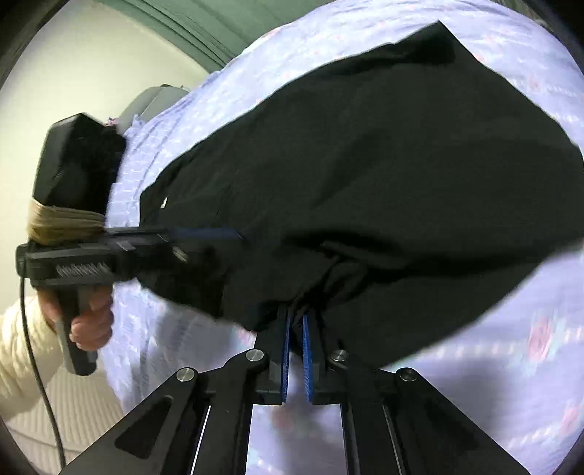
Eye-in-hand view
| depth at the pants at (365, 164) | 13.8 centimeters |
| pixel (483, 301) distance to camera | 8.1 centimeters |
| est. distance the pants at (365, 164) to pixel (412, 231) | 5.9 centimeters |
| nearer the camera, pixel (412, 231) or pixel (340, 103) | pixel (412, 231) |
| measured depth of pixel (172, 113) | 98.9 centimeters |
